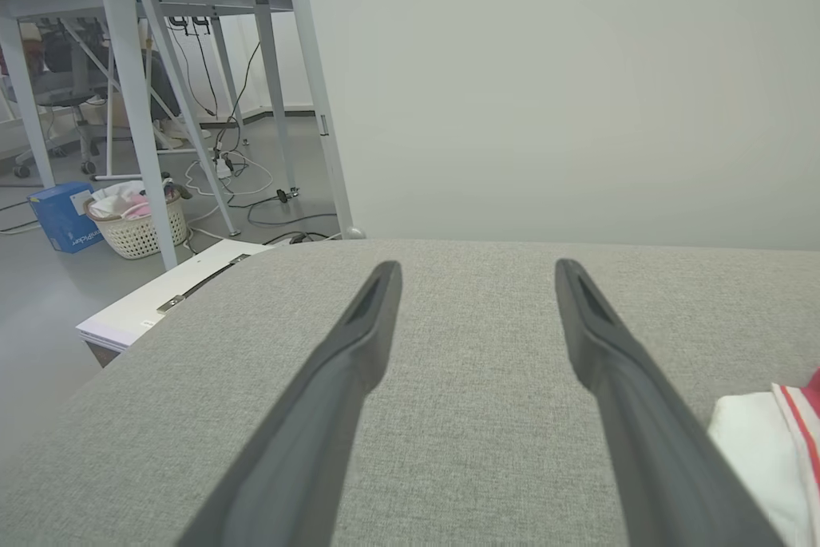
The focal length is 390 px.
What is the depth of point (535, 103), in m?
0.58
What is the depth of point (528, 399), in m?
0.25
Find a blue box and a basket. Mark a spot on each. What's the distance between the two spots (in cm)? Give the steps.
Blue box: pixel (69, 228), depth ≈ 123.4 cm
Basket: pixel (130, 234), depth ≈ 115.0 cm
Difference in the image plane ≈ 29.3 cm
Depth difference = 123.4 - 115.0 = 8.4 cm
Straight-line distance = √(difference in the image plane² + depth difference²) = √(29.3² + 8.4²) = 30.5 cm
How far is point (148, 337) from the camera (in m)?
0.35
